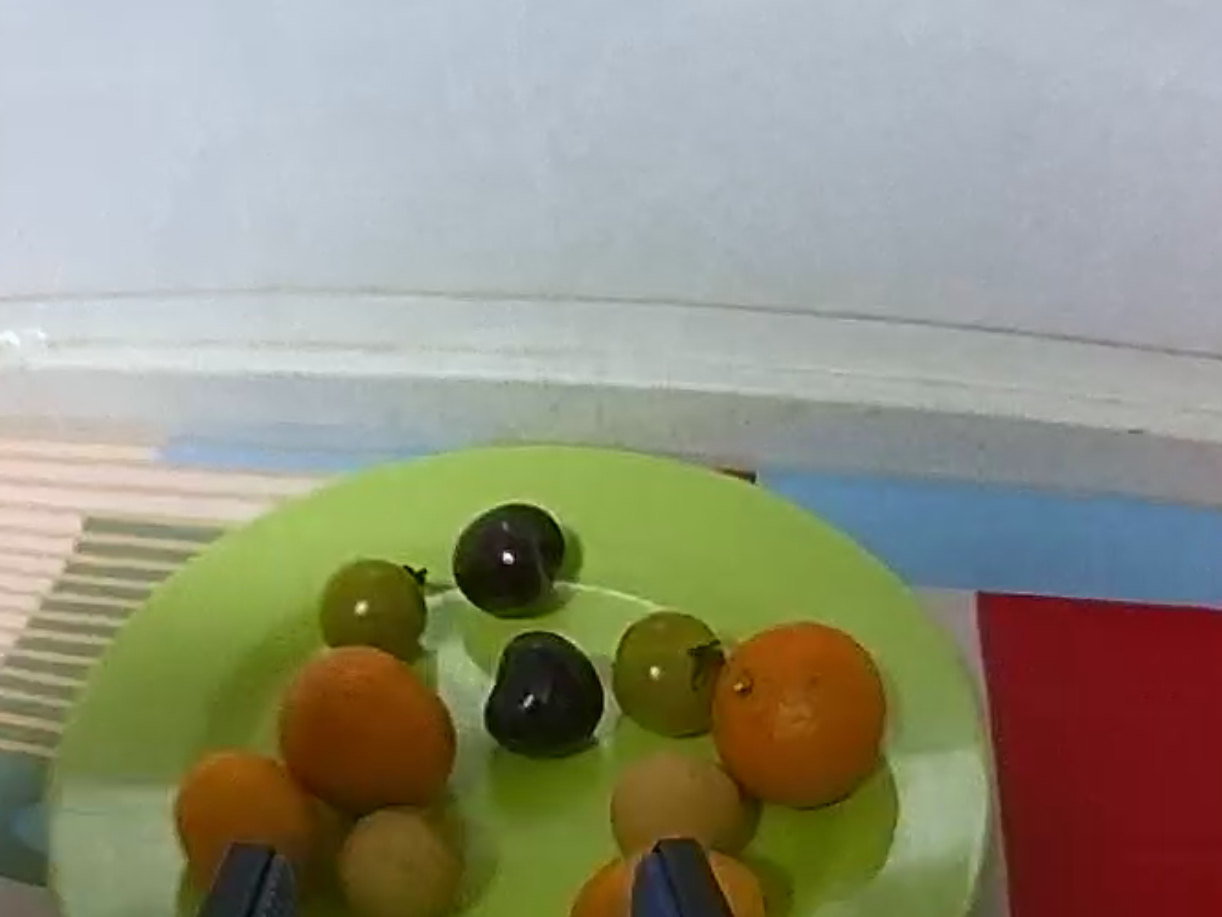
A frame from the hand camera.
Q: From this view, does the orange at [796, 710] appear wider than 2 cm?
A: Yes
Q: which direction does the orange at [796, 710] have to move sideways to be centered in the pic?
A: Left
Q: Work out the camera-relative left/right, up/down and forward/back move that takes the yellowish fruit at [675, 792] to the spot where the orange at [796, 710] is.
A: Right: 2.6 cm, up: 1.7 cm, forward: 0.1 cm
